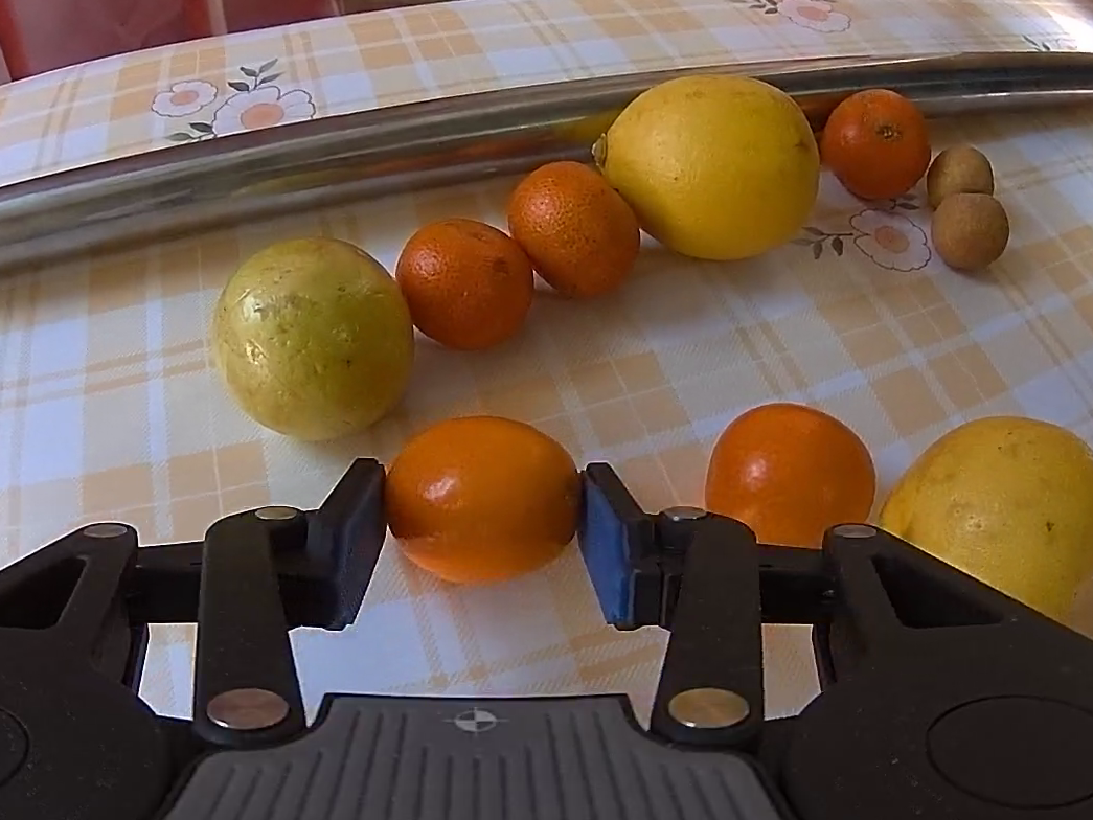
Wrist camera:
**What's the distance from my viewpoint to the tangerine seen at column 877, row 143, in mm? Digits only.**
234

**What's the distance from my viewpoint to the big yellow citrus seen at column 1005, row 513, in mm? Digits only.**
121

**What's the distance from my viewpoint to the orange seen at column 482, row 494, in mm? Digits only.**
137

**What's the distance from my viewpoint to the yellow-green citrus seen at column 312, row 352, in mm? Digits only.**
167

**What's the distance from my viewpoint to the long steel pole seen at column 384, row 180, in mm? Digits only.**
236

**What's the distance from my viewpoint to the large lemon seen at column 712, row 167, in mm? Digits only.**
199

